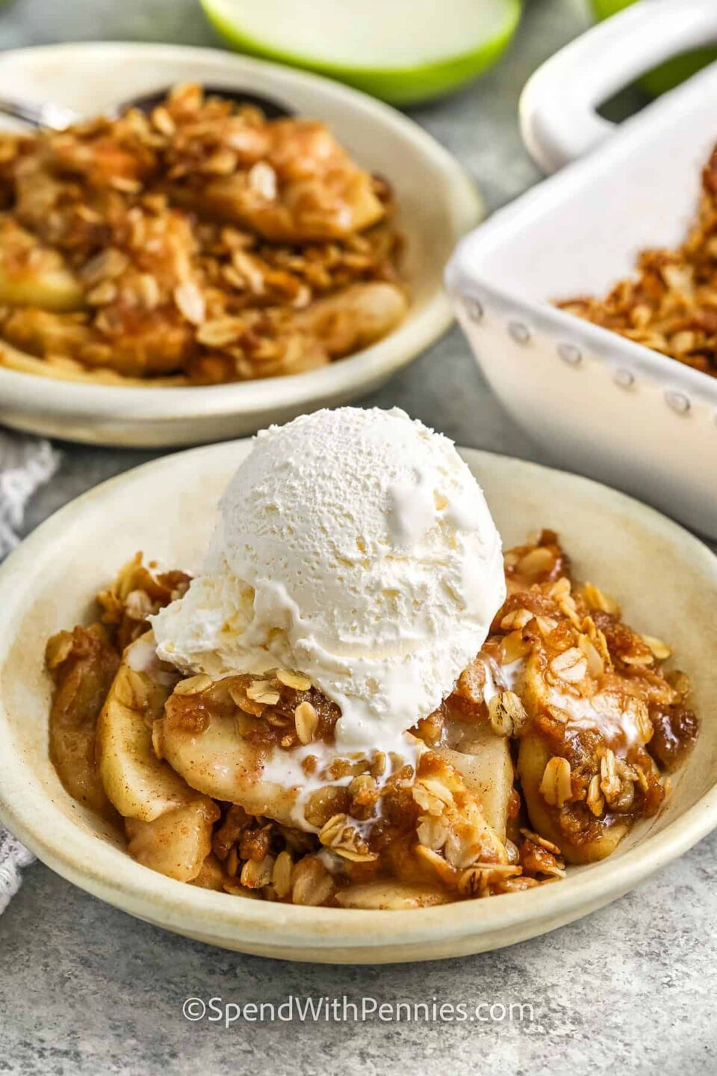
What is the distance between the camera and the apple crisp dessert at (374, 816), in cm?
38.7 cm
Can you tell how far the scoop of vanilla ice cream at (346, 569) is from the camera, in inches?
15.6 in
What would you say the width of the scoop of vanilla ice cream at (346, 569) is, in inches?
2.5 in
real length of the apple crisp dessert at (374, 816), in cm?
12.6 cm
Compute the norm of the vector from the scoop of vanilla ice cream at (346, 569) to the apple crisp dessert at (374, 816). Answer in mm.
49 mm
